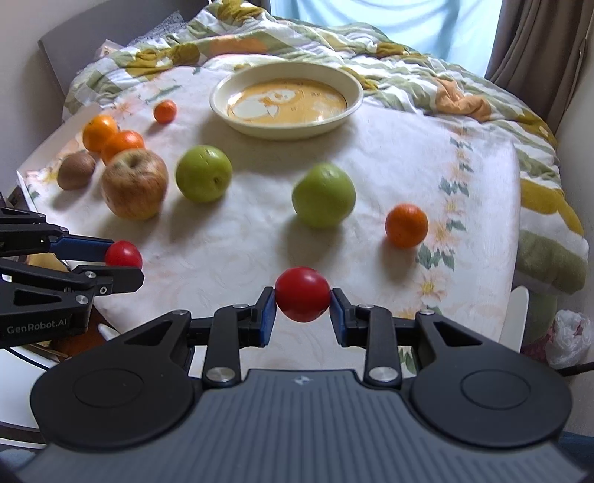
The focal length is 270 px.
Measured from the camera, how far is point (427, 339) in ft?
0.232

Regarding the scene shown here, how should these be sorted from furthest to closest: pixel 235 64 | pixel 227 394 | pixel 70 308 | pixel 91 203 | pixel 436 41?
pixel 436 41 → pixel 235 64 → pixel 91 203 → pixel 70 308 → pixel 227 394

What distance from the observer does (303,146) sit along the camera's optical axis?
0.990 ft

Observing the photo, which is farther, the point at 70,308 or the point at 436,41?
the point at 436,41

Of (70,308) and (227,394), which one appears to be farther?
(70,308)

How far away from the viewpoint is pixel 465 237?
0.229 m

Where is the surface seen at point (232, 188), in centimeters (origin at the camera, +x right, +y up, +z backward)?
(-6.7, 3.9, -26.8)

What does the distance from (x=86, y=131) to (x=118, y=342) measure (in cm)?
37.8

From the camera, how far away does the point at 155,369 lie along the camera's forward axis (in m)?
0.053

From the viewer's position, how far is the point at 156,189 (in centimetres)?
22.3

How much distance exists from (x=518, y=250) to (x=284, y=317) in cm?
42.9

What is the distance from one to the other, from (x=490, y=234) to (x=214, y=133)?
0.334m

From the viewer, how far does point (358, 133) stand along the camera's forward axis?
0.318m

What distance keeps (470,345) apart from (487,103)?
0.936 m

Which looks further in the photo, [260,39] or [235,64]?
[260,39]

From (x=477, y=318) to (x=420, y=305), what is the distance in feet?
0.168

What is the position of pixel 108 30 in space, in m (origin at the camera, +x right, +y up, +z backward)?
(-0.934, 0.962, -0.827)

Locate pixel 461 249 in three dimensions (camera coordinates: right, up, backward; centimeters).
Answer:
(14.7, -1.9, -22.2)

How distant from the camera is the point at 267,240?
0.233 metres

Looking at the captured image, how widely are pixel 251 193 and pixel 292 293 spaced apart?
6.23 inches

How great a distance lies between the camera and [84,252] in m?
0.160

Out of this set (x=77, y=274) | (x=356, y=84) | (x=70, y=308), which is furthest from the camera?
(x=356, y=84)

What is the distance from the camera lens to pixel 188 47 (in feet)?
2.904
